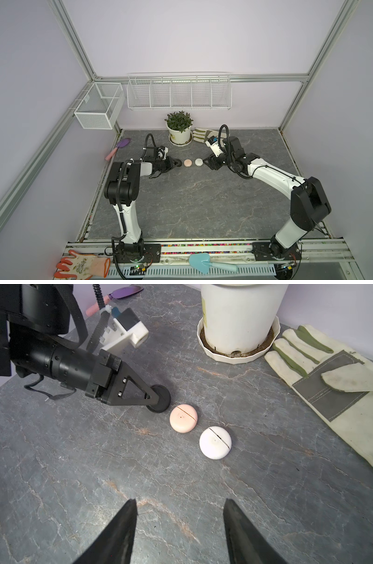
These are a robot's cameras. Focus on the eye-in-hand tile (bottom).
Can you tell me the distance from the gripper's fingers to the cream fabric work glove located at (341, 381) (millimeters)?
328 millimeters
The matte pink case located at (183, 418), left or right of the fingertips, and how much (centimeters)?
Right by 1.0 centimeters
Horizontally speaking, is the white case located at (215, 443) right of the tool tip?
Yes
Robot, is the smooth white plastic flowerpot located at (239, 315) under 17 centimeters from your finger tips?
No
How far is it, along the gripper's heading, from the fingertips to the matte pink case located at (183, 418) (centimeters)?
18.0 centimeters
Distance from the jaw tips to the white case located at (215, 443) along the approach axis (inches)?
5.5 inches
